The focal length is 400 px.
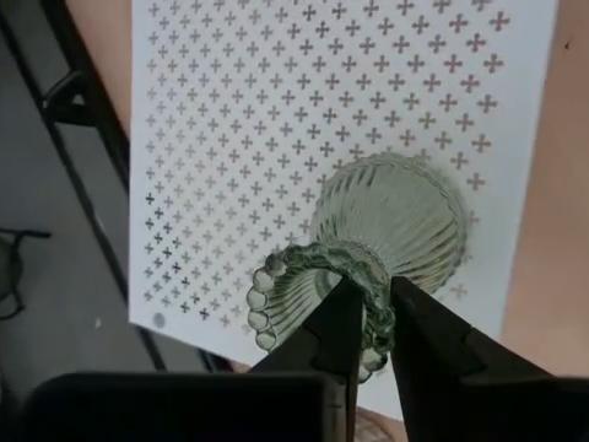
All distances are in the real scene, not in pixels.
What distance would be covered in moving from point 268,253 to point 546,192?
0.694 ft

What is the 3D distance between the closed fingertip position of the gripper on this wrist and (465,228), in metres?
0.078

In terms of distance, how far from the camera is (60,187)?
2163 millimetres

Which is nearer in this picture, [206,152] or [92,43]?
[206,152]

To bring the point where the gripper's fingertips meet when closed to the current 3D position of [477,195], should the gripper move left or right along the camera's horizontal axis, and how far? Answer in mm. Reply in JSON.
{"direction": "right", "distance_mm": 56}

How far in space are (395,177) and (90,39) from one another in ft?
1.641

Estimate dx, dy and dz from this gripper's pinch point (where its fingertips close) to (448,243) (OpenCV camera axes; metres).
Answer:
(0.043, -0.011, 0.051)

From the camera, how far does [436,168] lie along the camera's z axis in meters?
0.168

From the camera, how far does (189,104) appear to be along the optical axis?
9.33 inches

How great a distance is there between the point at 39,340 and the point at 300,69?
2.736 m

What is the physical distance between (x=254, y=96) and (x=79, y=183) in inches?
84.54

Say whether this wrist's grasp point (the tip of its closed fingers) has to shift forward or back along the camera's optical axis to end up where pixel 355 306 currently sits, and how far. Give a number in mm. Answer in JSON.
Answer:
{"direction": "back", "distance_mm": 24}

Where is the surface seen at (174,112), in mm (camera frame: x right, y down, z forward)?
(-70, -64, 243)

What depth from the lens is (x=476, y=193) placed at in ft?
0.527

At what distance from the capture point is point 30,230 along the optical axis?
2.337m

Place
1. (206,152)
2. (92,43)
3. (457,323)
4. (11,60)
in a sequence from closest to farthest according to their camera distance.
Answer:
(457,323), (206,152), (92,43), (11,60)

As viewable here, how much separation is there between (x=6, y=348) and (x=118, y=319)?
3.612 ft

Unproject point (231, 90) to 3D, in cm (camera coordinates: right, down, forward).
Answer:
(-3.4, -7.1, 22.1)

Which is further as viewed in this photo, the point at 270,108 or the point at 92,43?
the point at 92,43

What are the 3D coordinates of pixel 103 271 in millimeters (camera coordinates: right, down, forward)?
(-930, 251, 2045)

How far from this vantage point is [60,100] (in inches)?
20.59

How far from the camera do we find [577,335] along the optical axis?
0.272m

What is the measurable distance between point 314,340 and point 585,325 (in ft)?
0.970

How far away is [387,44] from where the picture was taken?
175 millimetres

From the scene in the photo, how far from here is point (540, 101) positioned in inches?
5.87

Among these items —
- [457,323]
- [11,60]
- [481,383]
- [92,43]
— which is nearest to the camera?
[481,383]

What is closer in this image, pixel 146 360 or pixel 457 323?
pixel 457 323
